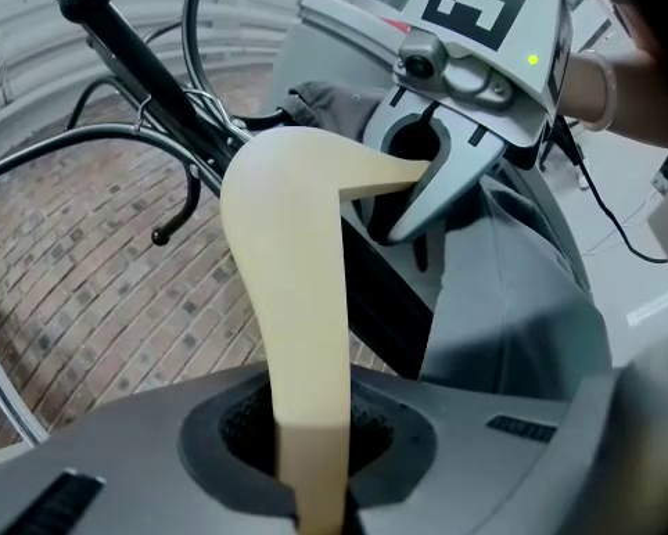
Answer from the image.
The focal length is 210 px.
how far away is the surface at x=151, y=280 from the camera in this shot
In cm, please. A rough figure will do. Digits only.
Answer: 43
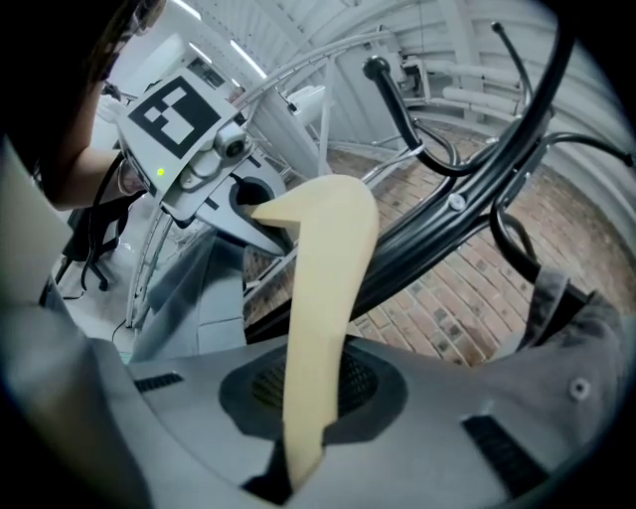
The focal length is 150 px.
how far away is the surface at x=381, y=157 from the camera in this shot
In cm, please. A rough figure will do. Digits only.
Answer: 82
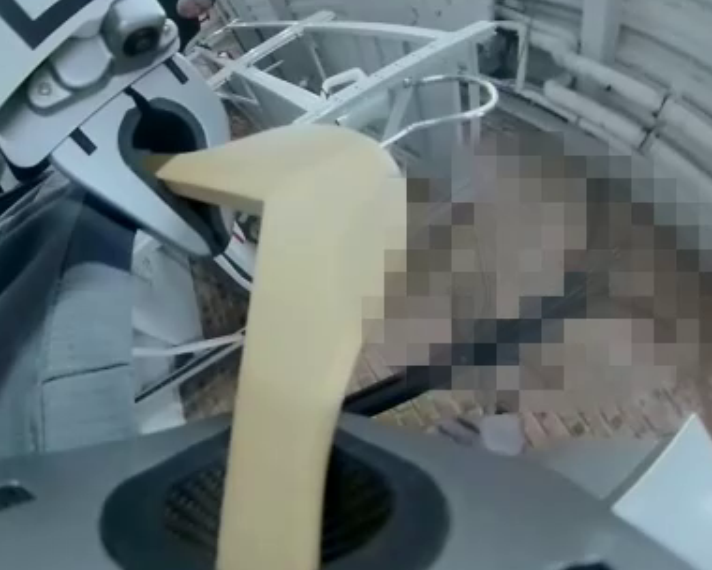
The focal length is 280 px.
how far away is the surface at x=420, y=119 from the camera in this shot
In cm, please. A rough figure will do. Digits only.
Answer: 101
